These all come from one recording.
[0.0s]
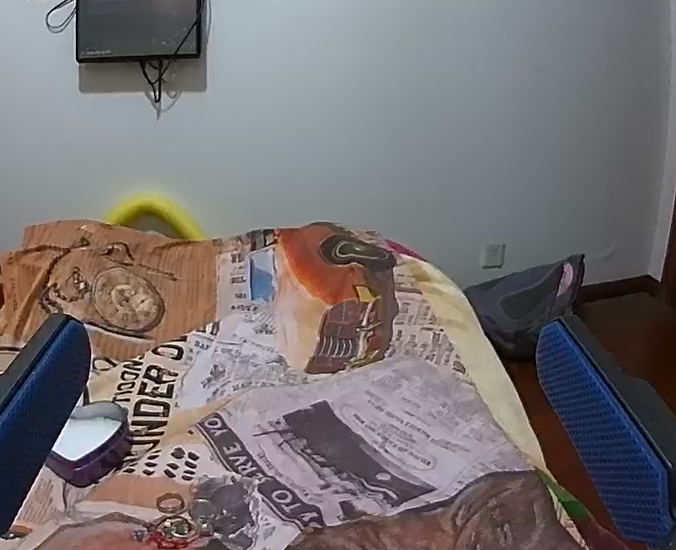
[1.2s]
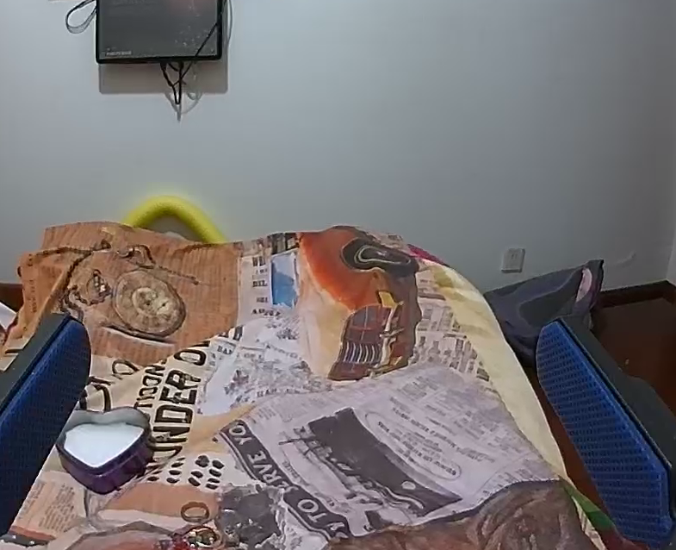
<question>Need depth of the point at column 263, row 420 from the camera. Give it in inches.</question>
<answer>~19.7 inches.</answer>
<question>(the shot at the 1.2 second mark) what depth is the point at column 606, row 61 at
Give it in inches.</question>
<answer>~65.6 inches.</answer>
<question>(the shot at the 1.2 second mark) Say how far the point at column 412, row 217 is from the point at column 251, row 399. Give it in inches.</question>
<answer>~51.2 inches.</answer>
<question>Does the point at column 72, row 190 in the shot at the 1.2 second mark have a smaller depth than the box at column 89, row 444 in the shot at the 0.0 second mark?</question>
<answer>No.</answer>
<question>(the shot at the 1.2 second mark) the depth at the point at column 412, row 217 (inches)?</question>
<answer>~69.9 inches.</answer>
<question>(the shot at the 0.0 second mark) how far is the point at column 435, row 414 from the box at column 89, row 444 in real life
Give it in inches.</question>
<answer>~13.4 inches.</answer>
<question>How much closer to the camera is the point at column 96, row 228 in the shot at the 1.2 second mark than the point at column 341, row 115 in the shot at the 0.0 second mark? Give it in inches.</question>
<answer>26.8 inches.</answer>
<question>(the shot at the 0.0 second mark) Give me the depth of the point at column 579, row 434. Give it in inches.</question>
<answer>~3.9 inches.</answer>
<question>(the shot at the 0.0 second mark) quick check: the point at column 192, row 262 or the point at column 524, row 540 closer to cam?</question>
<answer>The point at column 524, row 540.</answer>
